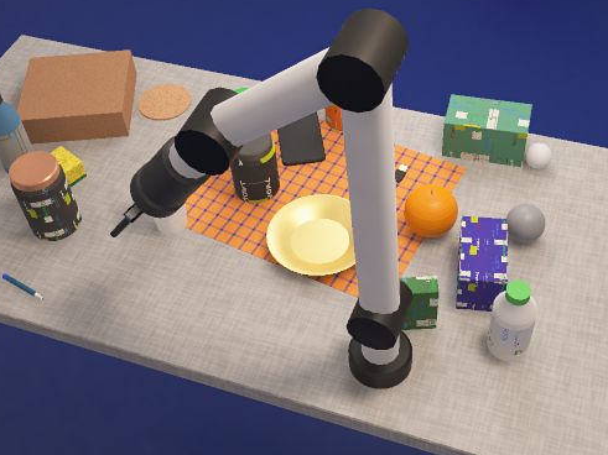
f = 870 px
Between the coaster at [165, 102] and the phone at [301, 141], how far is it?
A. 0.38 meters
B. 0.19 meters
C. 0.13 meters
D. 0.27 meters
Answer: D. 0.27 meters
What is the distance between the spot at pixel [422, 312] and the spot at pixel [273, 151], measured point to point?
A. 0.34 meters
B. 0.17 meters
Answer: A. 0.34 meters
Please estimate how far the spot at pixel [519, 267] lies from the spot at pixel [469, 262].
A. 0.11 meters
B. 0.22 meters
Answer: A. 0.11 meters
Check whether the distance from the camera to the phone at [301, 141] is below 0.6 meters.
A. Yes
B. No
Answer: B. No
